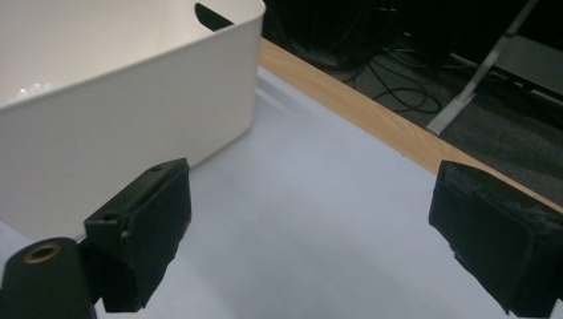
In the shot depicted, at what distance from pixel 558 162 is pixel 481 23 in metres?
0.838

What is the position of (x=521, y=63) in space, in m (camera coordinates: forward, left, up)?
(1.311, -1.098, 0.438)

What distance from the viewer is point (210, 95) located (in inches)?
9.93

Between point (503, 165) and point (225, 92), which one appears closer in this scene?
point (225, 92)

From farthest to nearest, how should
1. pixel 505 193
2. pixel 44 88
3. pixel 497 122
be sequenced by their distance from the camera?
pixel 497 122 → pixel 44 88 → pixel 505 193

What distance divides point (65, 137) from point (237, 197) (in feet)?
0.515

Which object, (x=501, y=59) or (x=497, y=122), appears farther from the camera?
(x=497, y=122)

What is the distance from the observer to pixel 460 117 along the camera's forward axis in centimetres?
148.8

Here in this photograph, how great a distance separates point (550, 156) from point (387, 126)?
1.474 metres

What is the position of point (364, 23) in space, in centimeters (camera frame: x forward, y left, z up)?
(140.0, -40.6, 66.1)

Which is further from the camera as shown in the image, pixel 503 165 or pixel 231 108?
pixel 503 165

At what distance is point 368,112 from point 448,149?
0.124 metres

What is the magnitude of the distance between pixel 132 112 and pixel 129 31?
201mm

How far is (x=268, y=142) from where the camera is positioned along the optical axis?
0.350 metres

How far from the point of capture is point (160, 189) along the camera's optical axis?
0.240 feet

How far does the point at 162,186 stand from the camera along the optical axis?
0.075 metres

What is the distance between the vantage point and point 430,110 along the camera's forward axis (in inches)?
58.81

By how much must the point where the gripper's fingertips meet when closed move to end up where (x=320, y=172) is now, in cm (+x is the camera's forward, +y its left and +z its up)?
(21.7, -3.6, -0.8)

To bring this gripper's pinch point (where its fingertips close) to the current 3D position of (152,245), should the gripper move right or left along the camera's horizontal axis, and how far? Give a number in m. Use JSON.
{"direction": "left", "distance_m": 0.040}

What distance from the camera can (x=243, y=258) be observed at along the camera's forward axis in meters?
0.255

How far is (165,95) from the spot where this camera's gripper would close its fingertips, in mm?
148

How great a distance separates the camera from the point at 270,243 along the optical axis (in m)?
0.266

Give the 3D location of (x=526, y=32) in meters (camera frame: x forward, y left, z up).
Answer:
(1.222, -1.044, 0.538)

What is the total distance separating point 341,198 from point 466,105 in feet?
5.117

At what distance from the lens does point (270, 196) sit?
30.1 cm

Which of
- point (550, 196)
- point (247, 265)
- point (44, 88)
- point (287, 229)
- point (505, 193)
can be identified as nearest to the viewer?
point (505, 193)

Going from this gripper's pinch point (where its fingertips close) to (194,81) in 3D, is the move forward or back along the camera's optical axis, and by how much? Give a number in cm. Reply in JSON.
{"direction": "forward", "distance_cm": 11.5}
